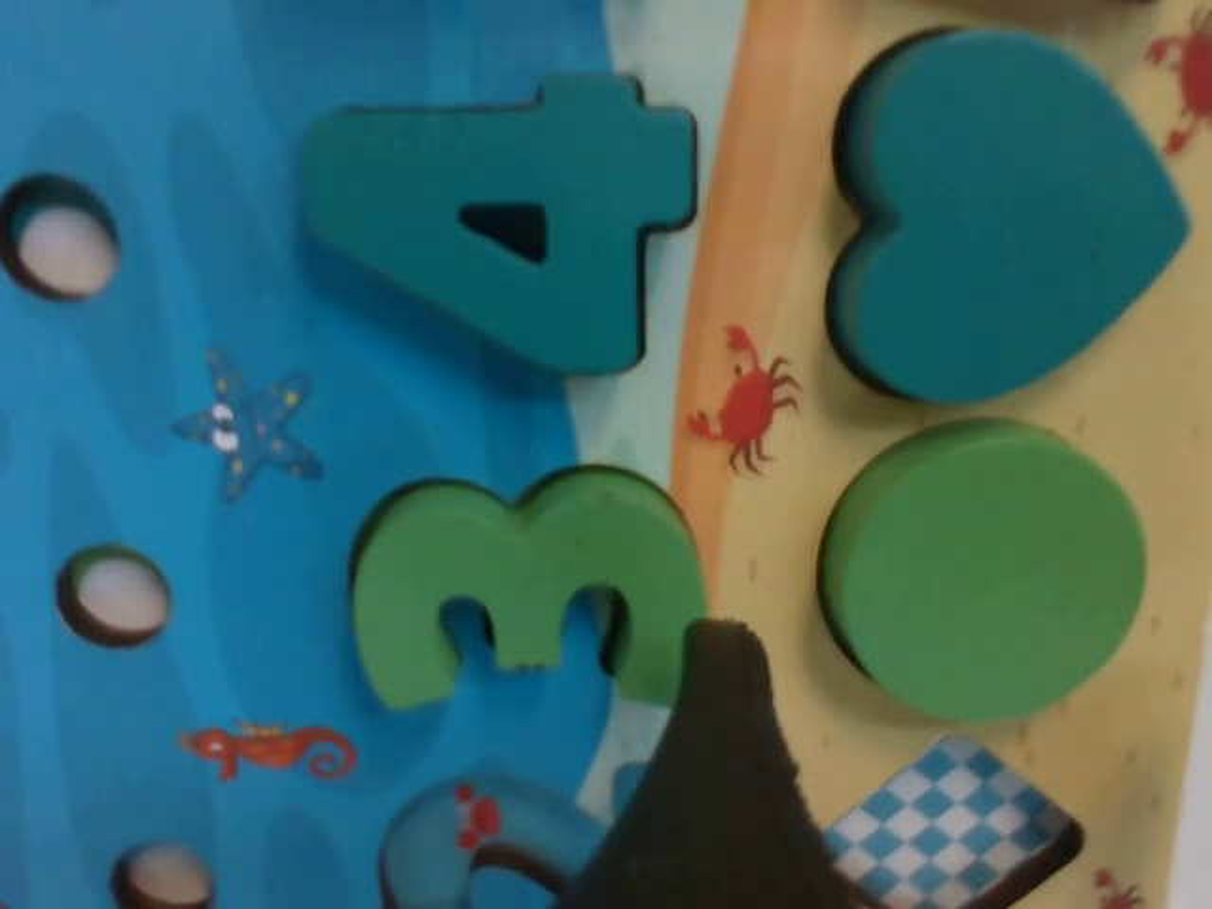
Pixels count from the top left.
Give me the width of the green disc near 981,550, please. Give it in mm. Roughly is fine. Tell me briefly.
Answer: About 35 mm.
